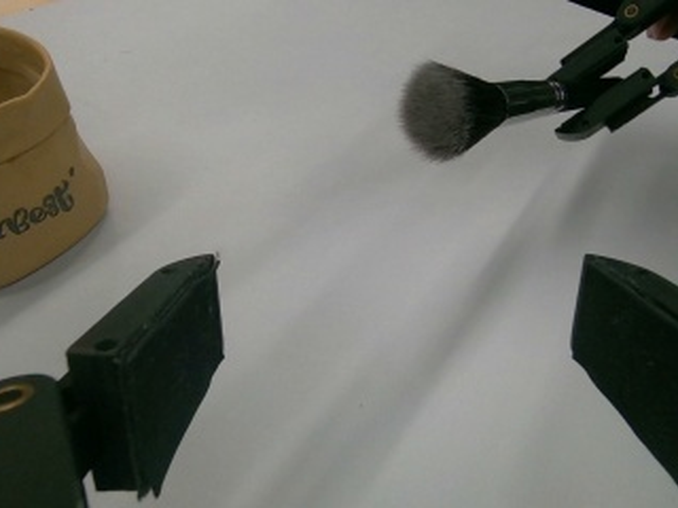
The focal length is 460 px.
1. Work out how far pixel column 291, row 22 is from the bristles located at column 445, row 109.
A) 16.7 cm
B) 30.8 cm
B
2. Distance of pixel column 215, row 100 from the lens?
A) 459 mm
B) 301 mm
B
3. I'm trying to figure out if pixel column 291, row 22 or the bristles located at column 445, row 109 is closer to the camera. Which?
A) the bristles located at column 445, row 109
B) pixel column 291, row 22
A
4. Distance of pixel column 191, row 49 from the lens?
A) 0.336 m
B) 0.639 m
A
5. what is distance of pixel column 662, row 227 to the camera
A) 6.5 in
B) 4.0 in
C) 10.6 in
C
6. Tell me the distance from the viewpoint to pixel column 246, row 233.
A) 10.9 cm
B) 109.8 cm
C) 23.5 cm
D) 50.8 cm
C
